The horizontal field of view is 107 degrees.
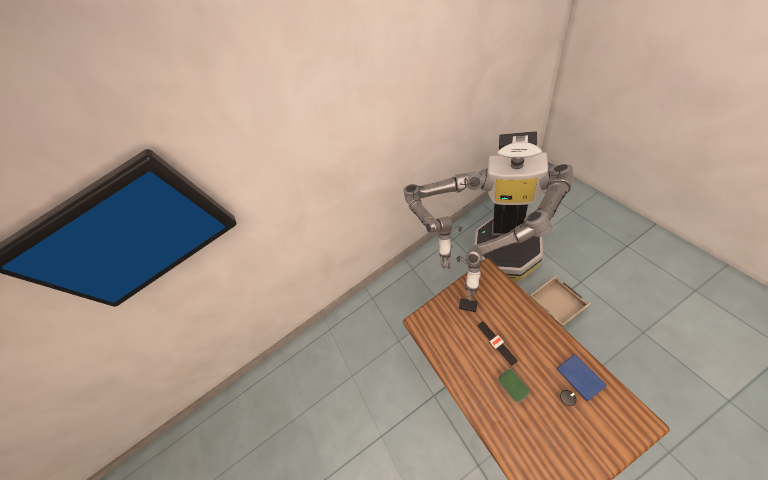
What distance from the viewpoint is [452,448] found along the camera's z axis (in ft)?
6.590

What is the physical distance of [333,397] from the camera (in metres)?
2.422

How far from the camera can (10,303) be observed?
1.350 m

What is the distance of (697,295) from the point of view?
2.042m

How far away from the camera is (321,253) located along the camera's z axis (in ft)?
7.396

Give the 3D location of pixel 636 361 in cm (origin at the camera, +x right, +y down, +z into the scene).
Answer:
(174.2, 83.8, 195.5)

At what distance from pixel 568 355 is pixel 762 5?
1.828 metres

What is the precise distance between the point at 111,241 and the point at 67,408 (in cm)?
163.6

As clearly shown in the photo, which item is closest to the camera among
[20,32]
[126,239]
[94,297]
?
[20,32]

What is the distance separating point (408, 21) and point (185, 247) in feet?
5.376

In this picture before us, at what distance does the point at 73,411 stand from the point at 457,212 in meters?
3.413

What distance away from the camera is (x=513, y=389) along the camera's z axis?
1.398 meters

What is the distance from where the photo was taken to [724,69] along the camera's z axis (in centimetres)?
150.2

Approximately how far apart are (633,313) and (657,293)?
24.5 cm

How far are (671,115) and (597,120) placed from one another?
1.595 ft

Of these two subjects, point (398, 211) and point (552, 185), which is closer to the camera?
point (552, 185)

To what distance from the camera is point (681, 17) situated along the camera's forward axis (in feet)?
4.987

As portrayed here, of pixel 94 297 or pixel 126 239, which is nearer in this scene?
pixel 126 239

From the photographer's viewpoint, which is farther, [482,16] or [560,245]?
[560,245]

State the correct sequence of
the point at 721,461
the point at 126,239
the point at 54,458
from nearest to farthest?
the point at 126,239, the point at 721,461, the point at 54,458

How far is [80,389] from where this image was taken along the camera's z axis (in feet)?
6.228

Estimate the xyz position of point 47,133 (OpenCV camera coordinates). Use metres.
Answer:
(-1.246, -0.394, 1.049)

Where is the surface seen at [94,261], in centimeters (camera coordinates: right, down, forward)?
(-132.1, 9.8, 129.3)
